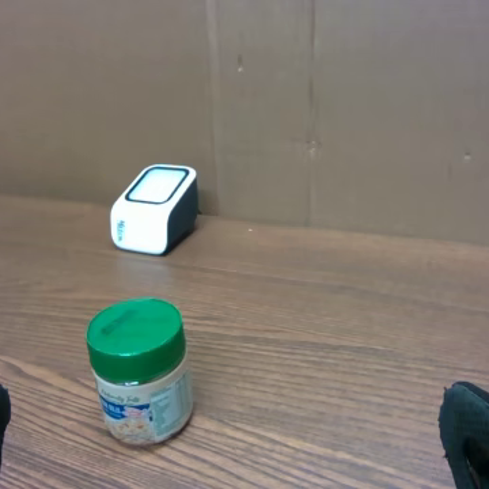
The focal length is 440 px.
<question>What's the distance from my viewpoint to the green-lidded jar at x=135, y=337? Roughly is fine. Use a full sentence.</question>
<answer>As far as I can tell, the green-lidded jar at x=135, y=337 is 0.29 m from the camera.</answer>
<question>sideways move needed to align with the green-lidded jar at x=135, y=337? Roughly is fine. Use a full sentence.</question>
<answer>The off-center distance of the green-lidded jar at x=135, y=337 from the gripper centerline is 0.06 m to the left.</answer>
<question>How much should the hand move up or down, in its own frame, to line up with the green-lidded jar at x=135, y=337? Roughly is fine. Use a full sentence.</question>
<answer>In the gripper's own frame, the vertical correction needed to align with the green-lidded jar at x=135, y=337 is 0.11 m down.</answer>
